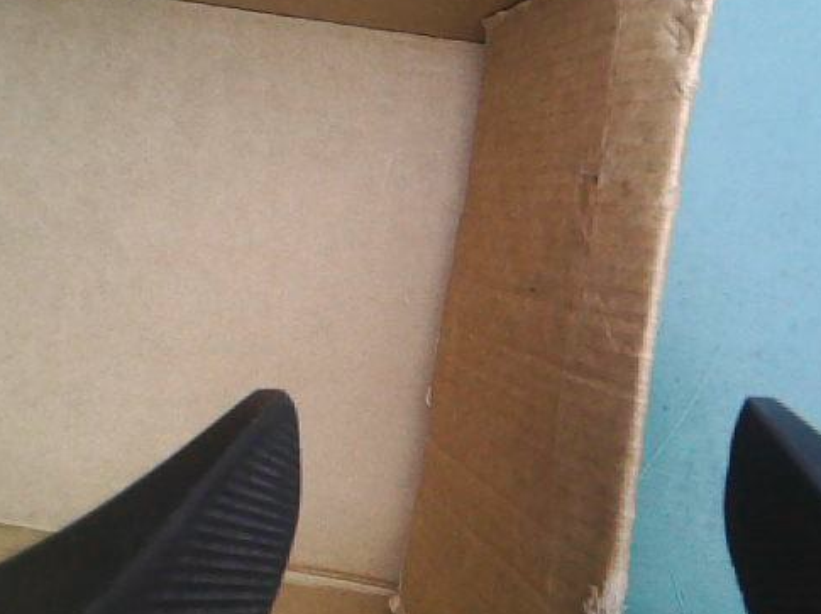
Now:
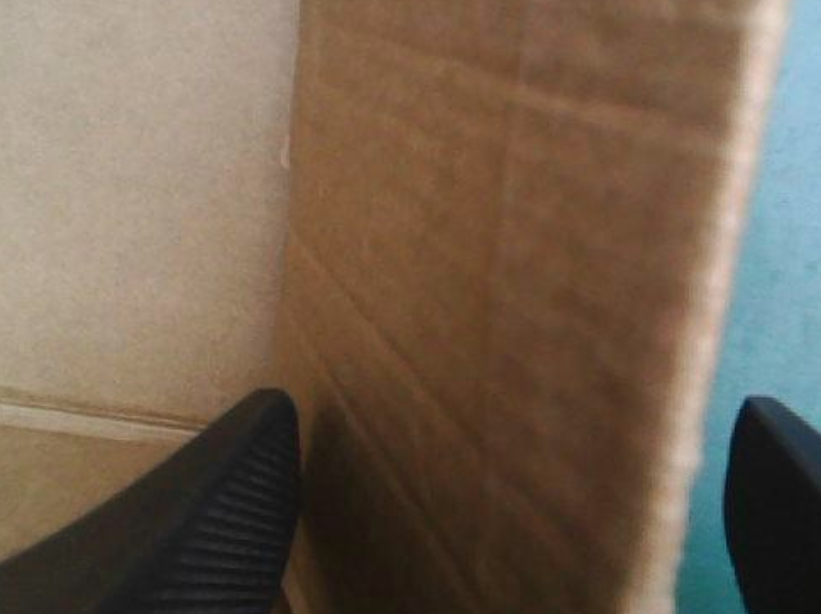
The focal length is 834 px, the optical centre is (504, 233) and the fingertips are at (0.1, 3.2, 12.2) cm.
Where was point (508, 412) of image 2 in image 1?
[560, 510]
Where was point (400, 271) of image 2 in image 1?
[506, 455]
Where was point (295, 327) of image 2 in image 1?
[434, 499]
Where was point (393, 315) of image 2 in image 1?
[502, 478]
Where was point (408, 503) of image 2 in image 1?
[511, 570]
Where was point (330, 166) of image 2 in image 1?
[462, 404]
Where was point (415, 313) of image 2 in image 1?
[514, 475]
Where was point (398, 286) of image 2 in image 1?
[505, 463]
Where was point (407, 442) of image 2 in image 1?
[511, 540]
